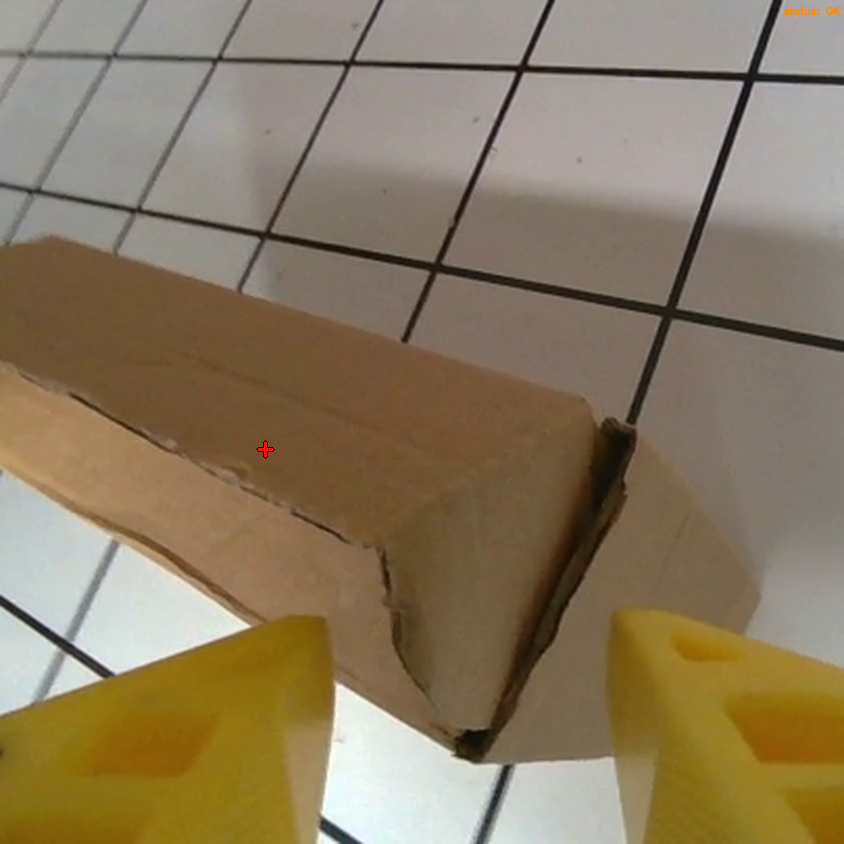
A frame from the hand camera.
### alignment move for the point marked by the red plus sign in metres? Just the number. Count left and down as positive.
0.025, -0.016

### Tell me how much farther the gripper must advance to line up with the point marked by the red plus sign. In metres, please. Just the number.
0.017

